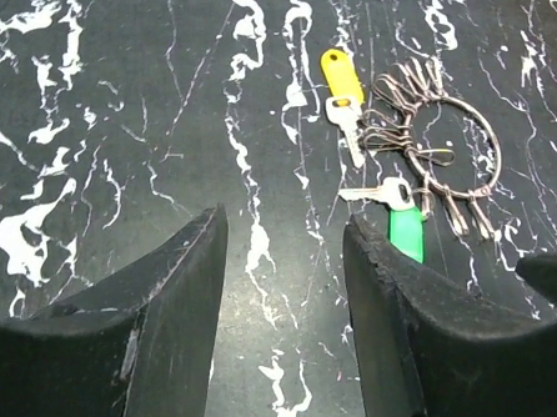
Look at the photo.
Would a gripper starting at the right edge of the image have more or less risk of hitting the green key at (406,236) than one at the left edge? More.
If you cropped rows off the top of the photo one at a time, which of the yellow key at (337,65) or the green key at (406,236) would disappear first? The yellow key.
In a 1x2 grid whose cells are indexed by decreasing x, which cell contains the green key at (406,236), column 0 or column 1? Column 0.
